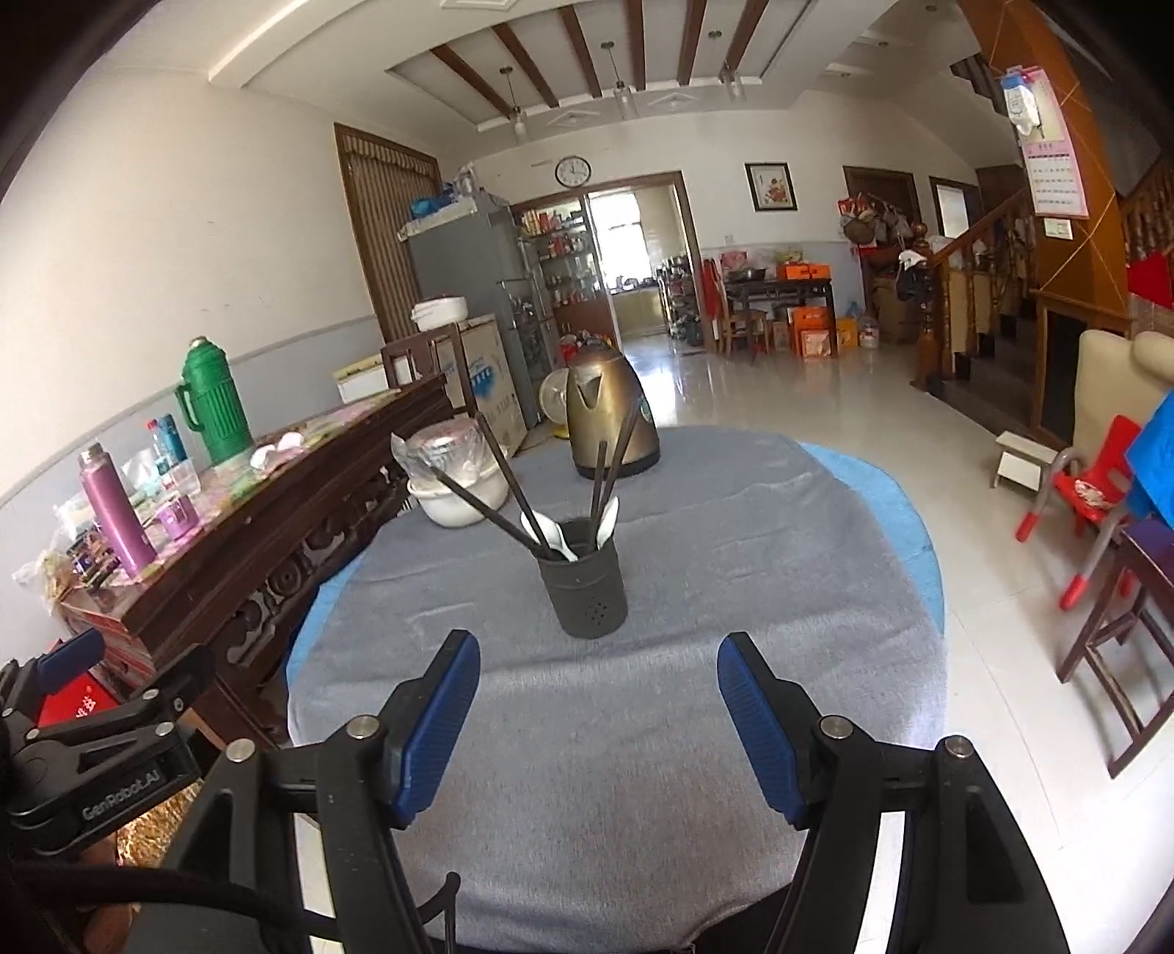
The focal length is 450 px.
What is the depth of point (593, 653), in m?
0.430
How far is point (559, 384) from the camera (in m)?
2.756
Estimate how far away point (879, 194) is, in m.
3.216
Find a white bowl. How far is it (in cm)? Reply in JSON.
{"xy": [442, 505], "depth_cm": 70.4}
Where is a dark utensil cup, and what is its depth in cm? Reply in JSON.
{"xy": [585, 591], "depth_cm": 42.2}
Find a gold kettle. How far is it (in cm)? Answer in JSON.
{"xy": [601, 382], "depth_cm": 70.5}
